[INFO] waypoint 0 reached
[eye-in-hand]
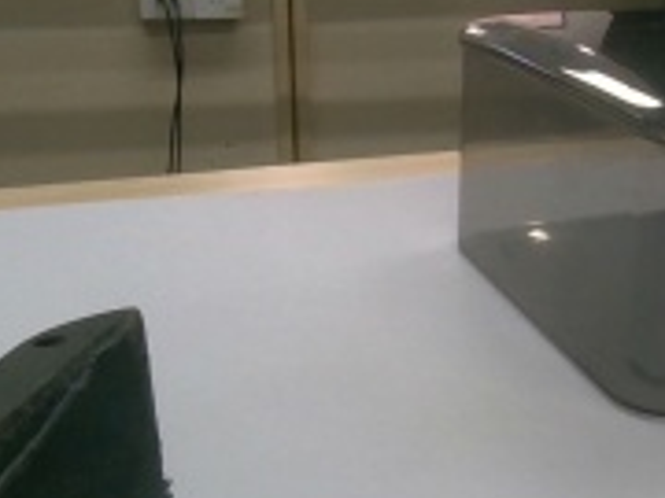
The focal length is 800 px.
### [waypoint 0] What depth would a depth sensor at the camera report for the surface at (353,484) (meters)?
0.24 meters

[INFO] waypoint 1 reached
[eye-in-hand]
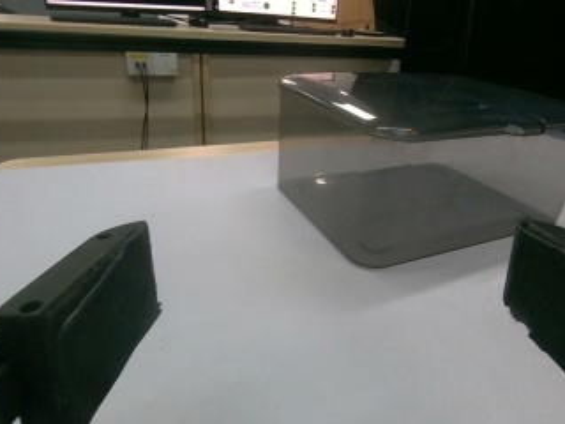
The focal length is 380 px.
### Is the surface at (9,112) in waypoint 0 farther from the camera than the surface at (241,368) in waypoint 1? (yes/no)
yes

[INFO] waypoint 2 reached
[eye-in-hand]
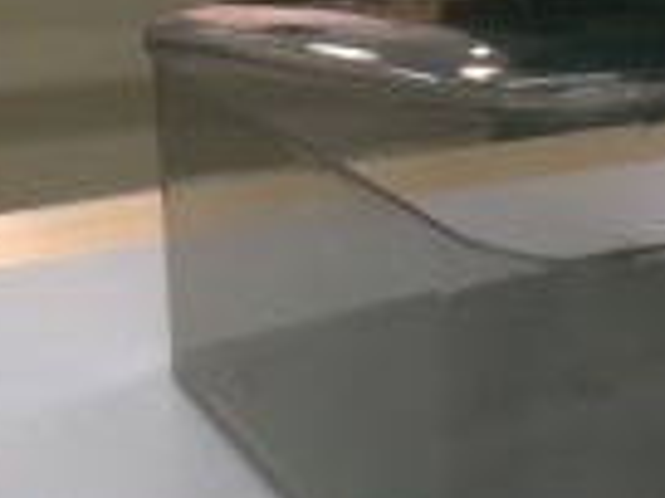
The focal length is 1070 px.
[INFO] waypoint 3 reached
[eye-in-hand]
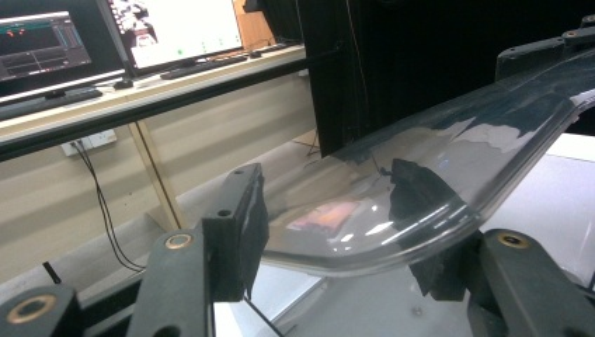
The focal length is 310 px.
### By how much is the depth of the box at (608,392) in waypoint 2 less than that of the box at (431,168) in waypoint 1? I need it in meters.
0.05 meters

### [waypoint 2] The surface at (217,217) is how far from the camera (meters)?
0.27 meters

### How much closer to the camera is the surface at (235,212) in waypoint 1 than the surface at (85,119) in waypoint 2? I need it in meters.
1.25 meters

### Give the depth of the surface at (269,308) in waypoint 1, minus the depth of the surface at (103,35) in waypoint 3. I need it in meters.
-1.11 meters

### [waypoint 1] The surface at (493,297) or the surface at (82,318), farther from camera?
the surface at (493,297)

